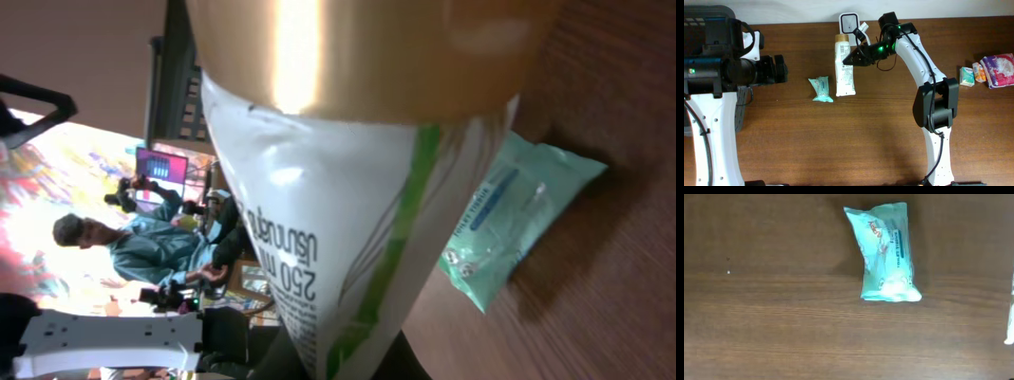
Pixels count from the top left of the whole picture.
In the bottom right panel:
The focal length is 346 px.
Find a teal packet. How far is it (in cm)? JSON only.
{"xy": [885, 255], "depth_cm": 39.6}
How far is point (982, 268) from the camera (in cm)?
45.9
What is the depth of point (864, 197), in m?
0.44
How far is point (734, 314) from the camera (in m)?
0.41
